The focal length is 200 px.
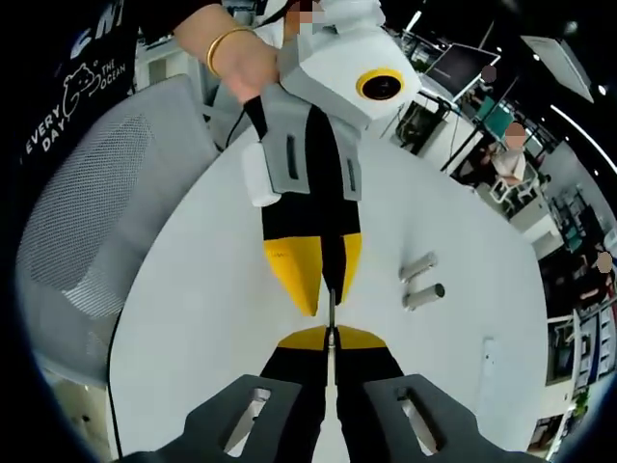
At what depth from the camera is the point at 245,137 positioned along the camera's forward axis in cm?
34.3

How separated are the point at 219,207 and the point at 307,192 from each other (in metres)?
0.205

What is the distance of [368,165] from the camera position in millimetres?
392

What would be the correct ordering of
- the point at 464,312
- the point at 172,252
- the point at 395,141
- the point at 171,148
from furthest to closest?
the point at 395,141 > the point at 464,312 > the point at 171,148 > the point at 172,252

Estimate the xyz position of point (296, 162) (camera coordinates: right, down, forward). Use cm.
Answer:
(-1.2, -3.7, 9.9)

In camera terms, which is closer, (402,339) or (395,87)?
(395,87)

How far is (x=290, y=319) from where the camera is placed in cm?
21.4

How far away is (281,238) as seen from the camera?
99 millimetres

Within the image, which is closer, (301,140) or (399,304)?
(301,140)

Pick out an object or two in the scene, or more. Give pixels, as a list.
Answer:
- thin cotter pin (331, 306)
- dark shirt (85, 78)

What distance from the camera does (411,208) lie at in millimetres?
362

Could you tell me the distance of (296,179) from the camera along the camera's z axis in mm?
99

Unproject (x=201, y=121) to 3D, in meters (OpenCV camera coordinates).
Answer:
(-0.195, -0.186, 0.252)

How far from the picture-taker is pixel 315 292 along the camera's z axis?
10.8cm

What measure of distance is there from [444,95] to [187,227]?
0.696 meters

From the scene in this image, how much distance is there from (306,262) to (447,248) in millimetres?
348

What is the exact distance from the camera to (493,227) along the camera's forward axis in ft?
1.497

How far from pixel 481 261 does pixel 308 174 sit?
46.2cm
